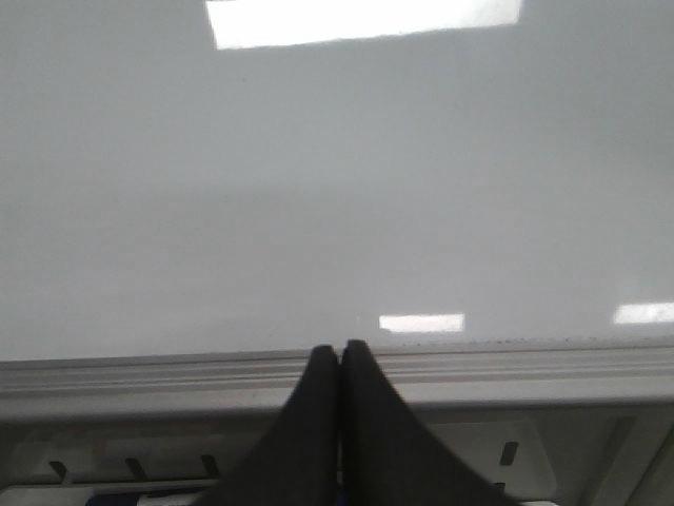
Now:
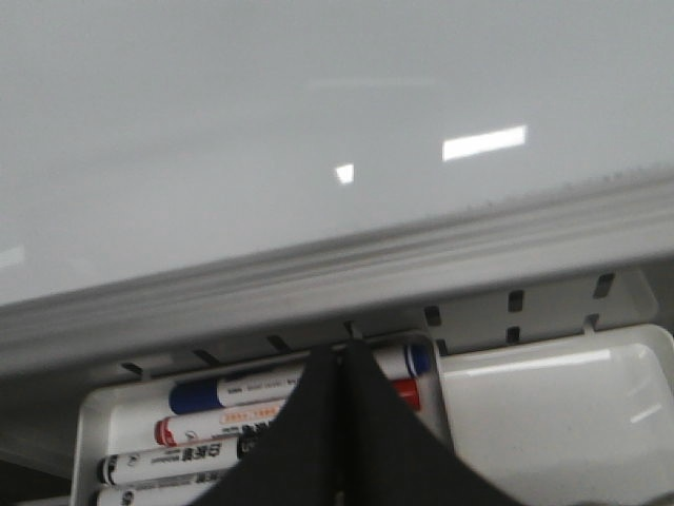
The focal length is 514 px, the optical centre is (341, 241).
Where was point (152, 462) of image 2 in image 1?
out of view
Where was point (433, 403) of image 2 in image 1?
out of view
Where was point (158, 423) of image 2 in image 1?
out of view
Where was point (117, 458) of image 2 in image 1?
out of view
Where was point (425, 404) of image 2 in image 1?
out of view
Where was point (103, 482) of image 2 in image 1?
out of view
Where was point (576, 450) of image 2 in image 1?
out of view
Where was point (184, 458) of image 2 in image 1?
out of view
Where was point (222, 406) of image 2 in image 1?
out of view
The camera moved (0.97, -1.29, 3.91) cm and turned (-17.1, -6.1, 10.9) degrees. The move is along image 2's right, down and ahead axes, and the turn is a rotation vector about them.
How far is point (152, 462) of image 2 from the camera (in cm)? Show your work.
Same point in image 1: out of view, so can't triangulate
Estimated depth ≈ 27.6 cm
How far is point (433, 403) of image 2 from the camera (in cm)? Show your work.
Same point in image 1: out of view, so can't triangulate
Estimated depth ≈ 26.0 cm
